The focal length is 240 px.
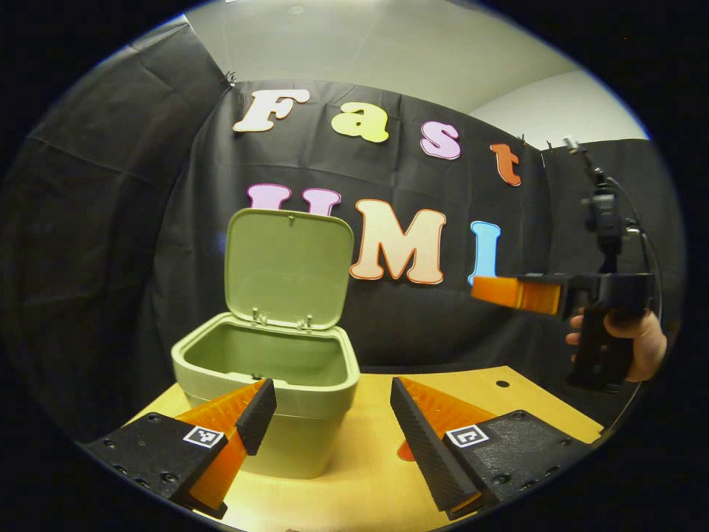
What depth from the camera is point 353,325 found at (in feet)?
2.463

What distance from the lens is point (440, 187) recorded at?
78.6 centimetres

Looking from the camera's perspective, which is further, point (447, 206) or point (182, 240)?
point (447, 206)

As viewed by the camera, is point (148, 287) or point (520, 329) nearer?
point (148, 287)

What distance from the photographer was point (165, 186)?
1.781ft

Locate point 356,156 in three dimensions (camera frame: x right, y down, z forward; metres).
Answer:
(0.014, -0.437, 0.739)

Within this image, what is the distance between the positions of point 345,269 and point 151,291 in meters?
0.728

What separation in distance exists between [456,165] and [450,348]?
822 mm

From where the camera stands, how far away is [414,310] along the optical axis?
770mm

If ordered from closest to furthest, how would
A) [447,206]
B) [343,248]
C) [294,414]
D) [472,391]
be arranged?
1. [294,414]
2. [343,248]
3. [472,391]
4. [447,206]

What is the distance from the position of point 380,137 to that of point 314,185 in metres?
0.351

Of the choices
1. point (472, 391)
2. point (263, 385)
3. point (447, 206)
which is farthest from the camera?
point (447, 206)

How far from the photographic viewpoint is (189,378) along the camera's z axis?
0.151 m

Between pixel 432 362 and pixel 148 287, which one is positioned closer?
pixel 148 287

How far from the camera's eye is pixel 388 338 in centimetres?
77.2

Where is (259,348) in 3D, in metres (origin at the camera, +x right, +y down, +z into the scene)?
(-0.150, 0.151, 0.331)

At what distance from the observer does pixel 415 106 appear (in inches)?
30.52

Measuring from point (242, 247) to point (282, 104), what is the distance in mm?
813

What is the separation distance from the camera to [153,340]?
1.846ft

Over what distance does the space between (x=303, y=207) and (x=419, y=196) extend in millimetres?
405

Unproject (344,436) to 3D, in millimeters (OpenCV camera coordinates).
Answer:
(-10, 401, 362)

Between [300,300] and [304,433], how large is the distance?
0.213 meters

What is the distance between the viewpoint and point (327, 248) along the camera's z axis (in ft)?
1.064
